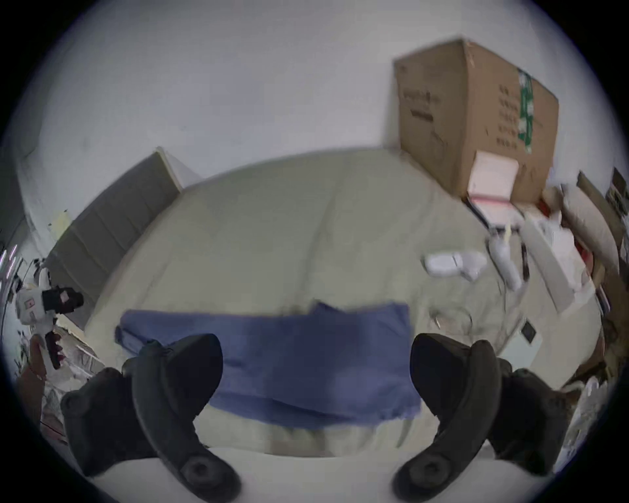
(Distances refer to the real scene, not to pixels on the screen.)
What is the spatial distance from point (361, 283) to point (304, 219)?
0.245m

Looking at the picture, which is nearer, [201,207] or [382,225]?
[382,225]

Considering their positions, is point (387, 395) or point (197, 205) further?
point (197, 205)

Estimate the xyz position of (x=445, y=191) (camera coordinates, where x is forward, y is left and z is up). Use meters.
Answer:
(0.498, -0.433, 0.199)

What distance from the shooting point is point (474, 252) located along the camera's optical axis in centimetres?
30.1

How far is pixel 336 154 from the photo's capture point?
2.786ft

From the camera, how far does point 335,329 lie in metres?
0.274

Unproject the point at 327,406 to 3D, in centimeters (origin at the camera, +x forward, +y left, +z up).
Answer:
(19.1, -1.7, -20.7)

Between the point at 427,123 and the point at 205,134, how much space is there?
1.176 metres

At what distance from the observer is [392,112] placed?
762mm

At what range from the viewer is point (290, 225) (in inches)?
19.20

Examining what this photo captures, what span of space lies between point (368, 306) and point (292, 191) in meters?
0.475

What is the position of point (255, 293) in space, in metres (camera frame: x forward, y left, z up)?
(0.353, 0.118, -0.083)

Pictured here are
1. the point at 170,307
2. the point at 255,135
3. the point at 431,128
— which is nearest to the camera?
the point at 170,307

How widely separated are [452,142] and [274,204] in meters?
0.615

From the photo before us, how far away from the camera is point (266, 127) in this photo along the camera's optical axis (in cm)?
86.4

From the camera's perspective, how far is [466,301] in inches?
10.09

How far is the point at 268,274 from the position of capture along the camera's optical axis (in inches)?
15.00

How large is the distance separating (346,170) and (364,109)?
1.503 ft

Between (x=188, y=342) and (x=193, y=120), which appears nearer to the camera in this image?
(x=188, y=342)

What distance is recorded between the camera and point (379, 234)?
0.409 meters

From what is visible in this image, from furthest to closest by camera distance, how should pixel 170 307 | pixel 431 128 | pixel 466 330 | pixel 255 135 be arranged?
1. pixel 255 135
2. pixel 431 128
3. pixel 170 307
4. pixel 466 330

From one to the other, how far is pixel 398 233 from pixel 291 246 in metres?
0.250
